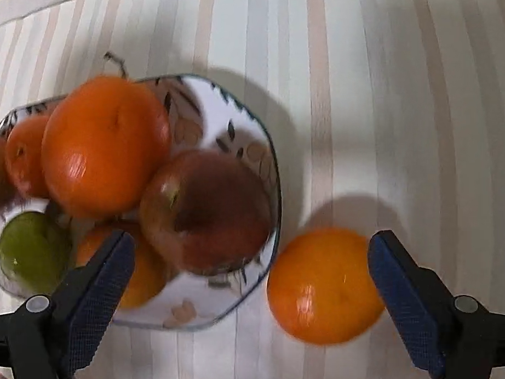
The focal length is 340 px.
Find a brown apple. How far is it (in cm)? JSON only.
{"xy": [205, 209], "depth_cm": 14.9}
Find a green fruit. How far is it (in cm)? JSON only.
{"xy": [34, 246], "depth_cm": 18.5}
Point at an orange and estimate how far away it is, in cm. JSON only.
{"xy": [323, 298], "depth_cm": 14.6}
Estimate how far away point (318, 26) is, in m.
0.23
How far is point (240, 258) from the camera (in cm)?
15.8
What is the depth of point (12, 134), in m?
0.20
